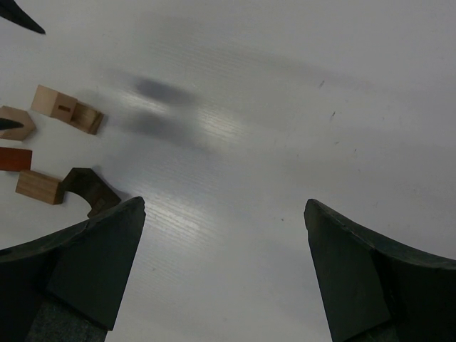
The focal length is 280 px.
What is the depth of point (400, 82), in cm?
28.4
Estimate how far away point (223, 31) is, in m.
0.320
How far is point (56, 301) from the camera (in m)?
0.078
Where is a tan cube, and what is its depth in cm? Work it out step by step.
Location: (53, 103)
Endpoints: (49, 116), (58, 91)
Span in pixels = sqrt((58 - 49)**2 + (116 - 91)**2) = 27 px
Actual span ~ 2.9 cm
Depth = focal length * actual span / span in pixels = 280 * 2.9 / 27 = 30.1 cm
